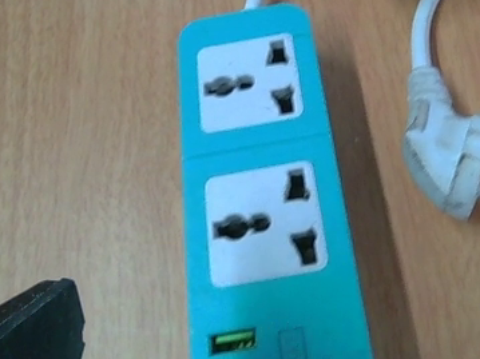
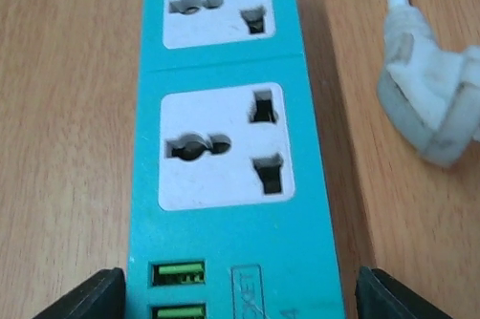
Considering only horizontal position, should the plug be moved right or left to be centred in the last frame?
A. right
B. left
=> B
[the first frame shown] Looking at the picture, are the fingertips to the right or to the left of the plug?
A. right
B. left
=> B
